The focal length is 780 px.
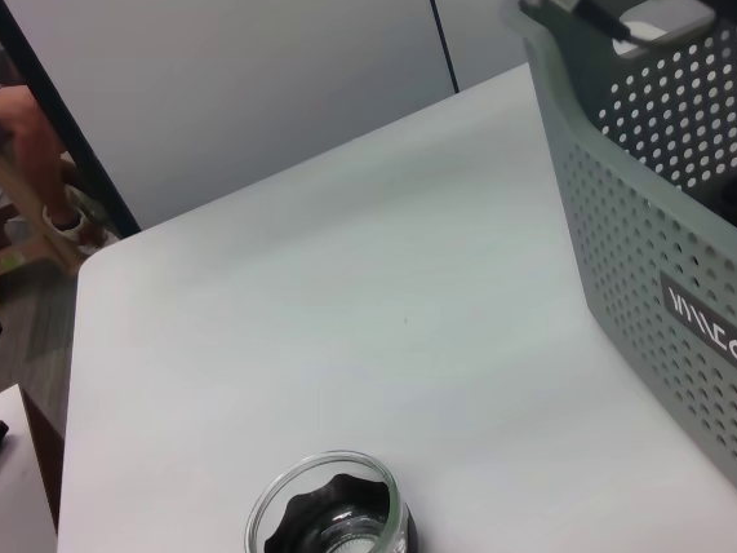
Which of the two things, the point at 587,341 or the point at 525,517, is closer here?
the point at 525,517

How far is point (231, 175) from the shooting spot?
2.821 feet

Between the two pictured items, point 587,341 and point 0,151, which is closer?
point 587,341

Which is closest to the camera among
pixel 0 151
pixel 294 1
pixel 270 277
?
pixel 270 277

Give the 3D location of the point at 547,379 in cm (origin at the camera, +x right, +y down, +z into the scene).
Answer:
(10.1, 5.8, 43.6)

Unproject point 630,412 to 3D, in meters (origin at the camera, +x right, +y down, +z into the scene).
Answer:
(0.135, 0.070, 0.399)

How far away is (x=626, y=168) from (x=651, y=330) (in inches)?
3.52

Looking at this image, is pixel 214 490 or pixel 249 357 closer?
pixel 214 490

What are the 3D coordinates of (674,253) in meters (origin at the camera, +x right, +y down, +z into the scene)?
(0.116, -0.009, 0.295)

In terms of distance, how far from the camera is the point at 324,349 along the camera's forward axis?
52.5 centimetres

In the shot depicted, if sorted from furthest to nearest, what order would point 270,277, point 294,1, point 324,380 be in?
point 294,1, point 270,277, point 324,380

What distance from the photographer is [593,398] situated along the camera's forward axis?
1.359ft

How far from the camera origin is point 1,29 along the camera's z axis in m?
0.746

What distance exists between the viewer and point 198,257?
0.684 metres

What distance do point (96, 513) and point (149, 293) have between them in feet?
0.740

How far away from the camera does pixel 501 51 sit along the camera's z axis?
83.4 centimetres

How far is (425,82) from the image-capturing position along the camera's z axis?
0.840 meters

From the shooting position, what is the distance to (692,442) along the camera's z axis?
37.2 cm

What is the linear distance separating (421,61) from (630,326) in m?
0.518

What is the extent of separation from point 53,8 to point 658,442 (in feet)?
2.146

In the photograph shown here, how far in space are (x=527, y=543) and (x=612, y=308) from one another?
12.5 cm

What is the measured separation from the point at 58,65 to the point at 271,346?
1.341 feet

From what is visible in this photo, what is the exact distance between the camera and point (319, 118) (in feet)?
2.762
